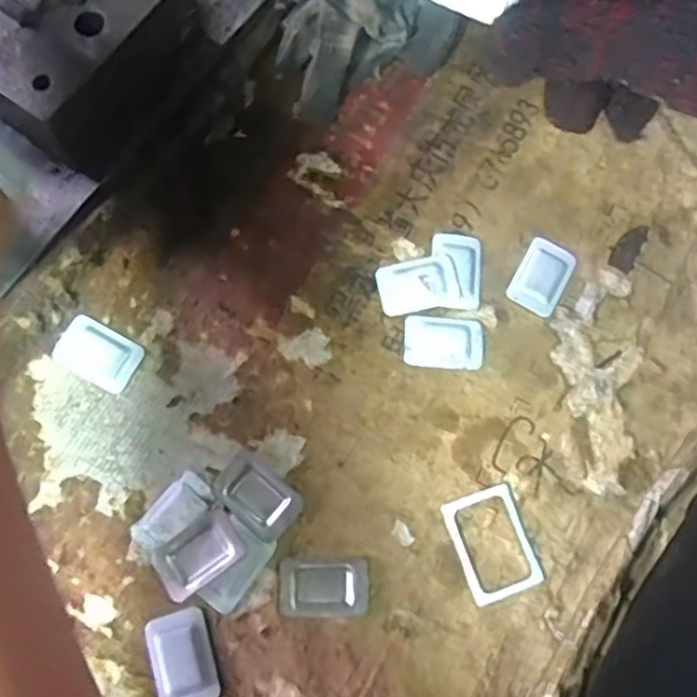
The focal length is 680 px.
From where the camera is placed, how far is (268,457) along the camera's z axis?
32.5cm

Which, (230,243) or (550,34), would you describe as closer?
(550,34)

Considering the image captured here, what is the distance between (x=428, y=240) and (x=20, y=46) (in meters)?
0.212

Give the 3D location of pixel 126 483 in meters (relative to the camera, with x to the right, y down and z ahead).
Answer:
(-0.106, 0.064, 0.320)

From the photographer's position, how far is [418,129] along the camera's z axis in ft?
1.220

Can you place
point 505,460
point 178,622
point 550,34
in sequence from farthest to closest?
point 505,460, point 178,622, point 550,34

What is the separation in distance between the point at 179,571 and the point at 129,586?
0.025 m

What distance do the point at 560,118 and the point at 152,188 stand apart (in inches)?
7.87

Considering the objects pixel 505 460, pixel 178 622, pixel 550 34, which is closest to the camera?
pixel 550 34

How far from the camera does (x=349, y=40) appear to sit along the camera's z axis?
0.353m

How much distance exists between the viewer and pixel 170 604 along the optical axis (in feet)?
0.999

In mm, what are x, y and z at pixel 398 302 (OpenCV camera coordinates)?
(26, -23, 346)

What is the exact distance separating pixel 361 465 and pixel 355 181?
0.150 meters

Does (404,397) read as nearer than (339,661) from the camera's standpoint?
No

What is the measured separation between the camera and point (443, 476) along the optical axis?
1.079 feet

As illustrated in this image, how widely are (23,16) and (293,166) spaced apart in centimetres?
14.2

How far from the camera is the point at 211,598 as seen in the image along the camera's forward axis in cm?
30.5

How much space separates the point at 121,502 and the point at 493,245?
0.228 m

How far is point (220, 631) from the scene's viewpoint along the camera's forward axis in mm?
307

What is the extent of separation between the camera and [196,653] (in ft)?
0.978

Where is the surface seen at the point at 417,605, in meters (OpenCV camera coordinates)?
(0.032, 0.118, 0.312)

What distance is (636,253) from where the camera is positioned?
0.367 m
